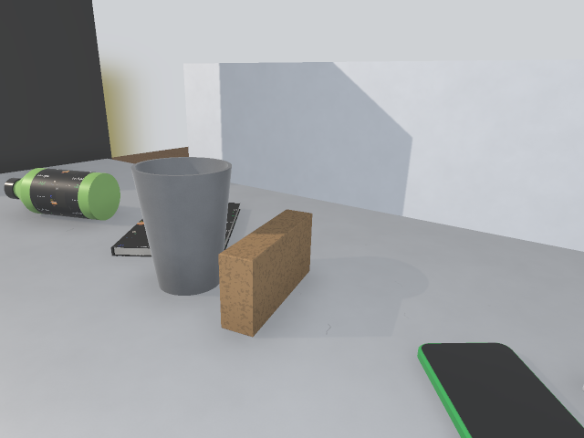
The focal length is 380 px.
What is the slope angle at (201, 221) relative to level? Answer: 84 deg
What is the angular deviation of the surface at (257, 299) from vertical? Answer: 0 deg
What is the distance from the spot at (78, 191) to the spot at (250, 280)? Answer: 13.1 in
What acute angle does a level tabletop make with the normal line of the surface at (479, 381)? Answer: 90 deg
